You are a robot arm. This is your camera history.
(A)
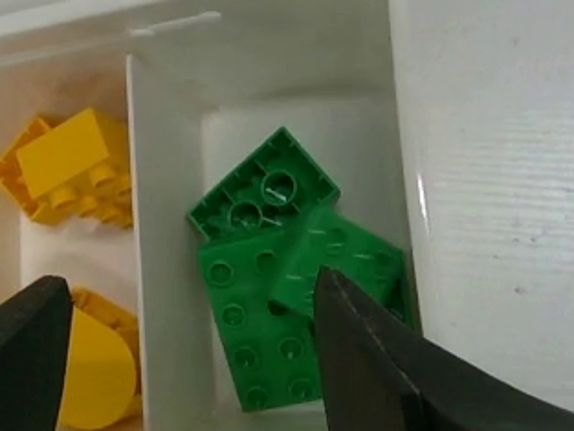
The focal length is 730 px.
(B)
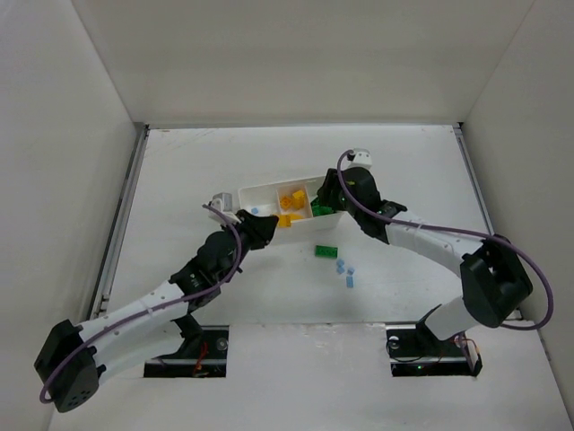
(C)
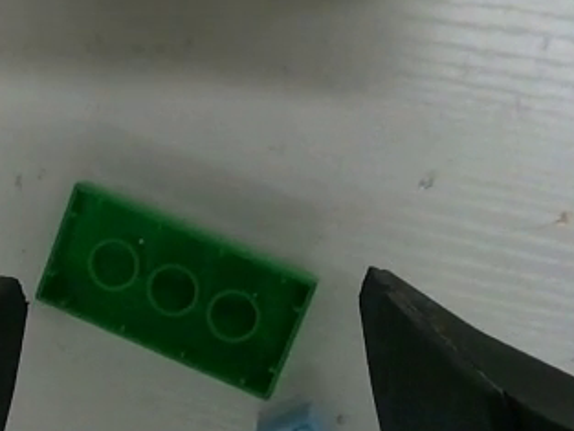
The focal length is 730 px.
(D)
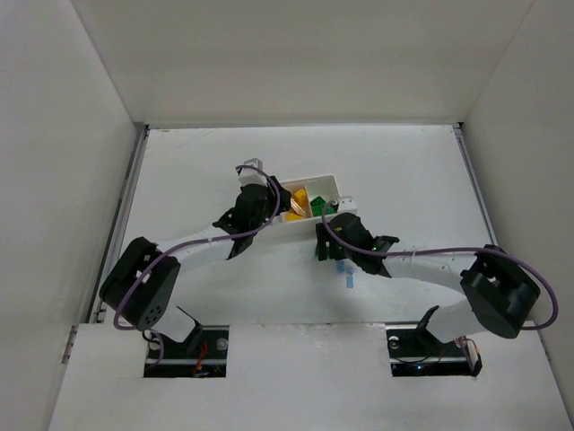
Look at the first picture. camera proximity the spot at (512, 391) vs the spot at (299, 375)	the spot at (512, 391)
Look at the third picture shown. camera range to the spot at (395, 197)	18 cm
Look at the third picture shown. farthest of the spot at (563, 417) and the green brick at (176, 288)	the green brick at (176, 288)
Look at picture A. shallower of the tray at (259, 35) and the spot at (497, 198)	the tray at (259, 35)
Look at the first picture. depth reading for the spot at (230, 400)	27 cm
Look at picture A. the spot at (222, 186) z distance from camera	25 cm
